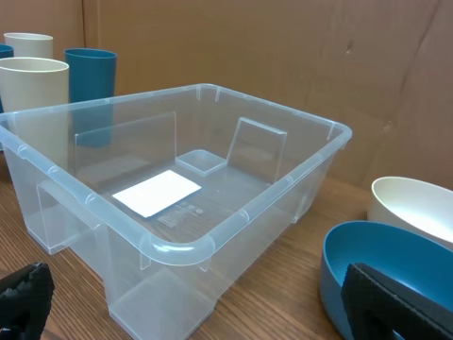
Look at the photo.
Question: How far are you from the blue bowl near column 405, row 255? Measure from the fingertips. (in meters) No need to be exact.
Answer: around 0.36 meters

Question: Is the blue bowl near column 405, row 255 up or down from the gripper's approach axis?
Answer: down

